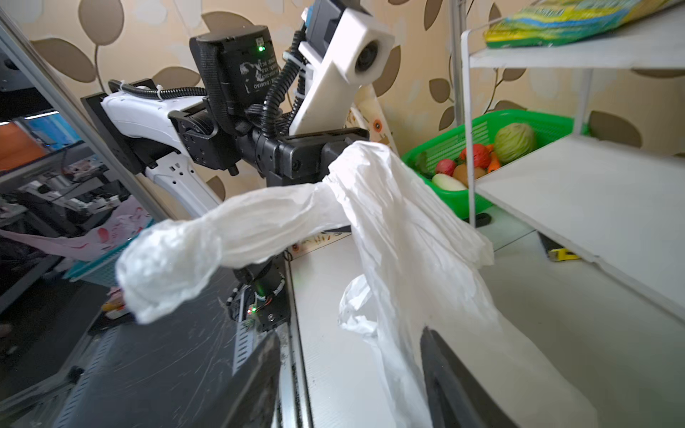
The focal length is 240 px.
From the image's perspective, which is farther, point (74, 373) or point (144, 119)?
point (74, 373)

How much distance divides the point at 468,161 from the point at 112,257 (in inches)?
38.64

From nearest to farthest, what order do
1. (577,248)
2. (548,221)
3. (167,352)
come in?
(577,248), (548,221), (167,352)

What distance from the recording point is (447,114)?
0.875 m

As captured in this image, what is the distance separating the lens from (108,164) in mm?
577

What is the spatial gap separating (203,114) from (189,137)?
0.096 feet

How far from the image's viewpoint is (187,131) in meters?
0.254

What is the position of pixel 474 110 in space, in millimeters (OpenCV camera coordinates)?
(427, -316, 832)

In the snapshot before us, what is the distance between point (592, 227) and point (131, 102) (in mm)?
573

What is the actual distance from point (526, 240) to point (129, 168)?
71.5 cm

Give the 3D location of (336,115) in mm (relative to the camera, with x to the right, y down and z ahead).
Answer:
(-11, -68, 188)

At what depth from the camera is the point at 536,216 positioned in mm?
296

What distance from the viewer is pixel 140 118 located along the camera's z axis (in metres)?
0.313

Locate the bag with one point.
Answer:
(400, 222)

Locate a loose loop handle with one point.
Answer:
(185, 252)

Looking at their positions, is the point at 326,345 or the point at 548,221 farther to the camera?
the point at 326,345

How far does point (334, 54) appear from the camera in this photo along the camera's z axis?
14.3cm

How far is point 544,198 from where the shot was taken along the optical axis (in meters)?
0.313

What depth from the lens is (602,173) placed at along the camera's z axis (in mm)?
314
